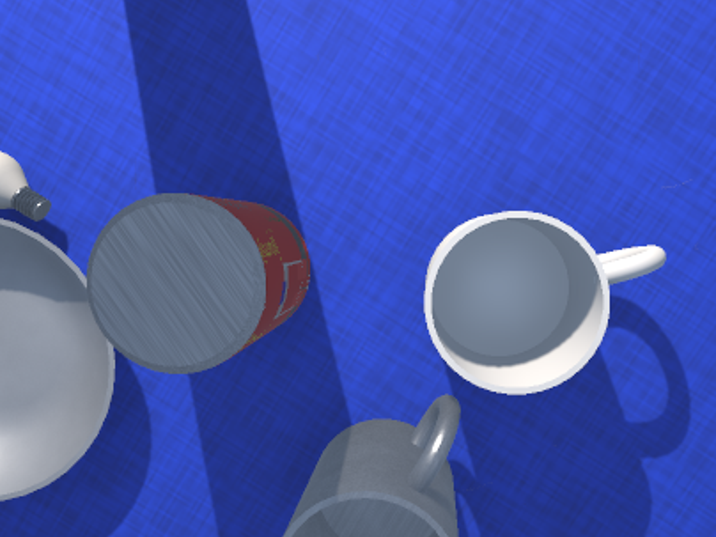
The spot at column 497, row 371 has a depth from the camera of 0.325 metres.
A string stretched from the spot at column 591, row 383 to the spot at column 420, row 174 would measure 0.151 metres.
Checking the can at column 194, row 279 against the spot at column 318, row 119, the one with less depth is the can at column 194, row 279.
